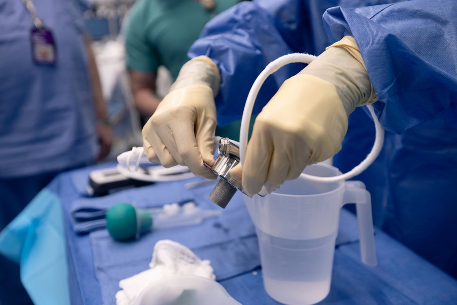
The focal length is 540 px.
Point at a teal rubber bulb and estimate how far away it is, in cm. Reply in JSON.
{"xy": [127, 221], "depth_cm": 81.5}
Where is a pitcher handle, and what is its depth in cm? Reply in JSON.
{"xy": [362, 218], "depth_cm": 68.5}
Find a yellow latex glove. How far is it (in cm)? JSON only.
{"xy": [306, 117], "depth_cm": 55.4}
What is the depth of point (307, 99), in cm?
56.2
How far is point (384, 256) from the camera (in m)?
0.776
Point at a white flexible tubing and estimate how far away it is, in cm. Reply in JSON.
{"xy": [251, 107], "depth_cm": 54.4}
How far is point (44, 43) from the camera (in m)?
1.268
